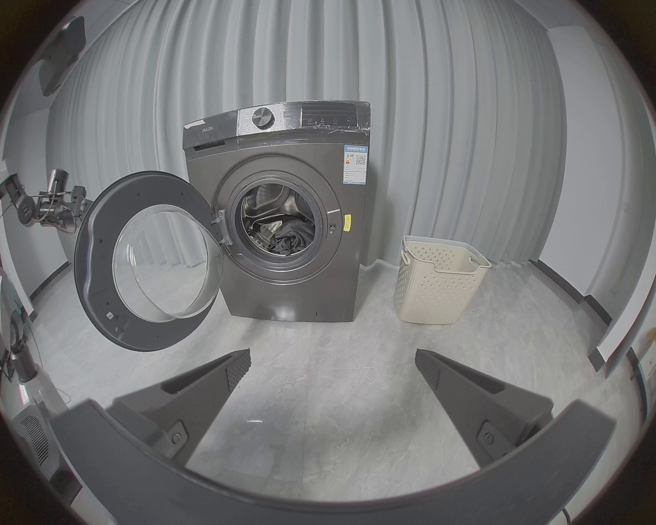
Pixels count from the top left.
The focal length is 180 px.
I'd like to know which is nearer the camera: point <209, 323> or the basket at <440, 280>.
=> The basket at <440, 280>.
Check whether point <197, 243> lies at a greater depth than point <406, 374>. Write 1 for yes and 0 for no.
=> 1
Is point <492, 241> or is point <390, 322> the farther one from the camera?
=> Point <492, 241>.
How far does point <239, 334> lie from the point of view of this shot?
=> 724 millimetres.
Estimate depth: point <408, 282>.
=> 706 millimetres.
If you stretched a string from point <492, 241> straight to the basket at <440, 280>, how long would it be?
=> 1051 millimetres.
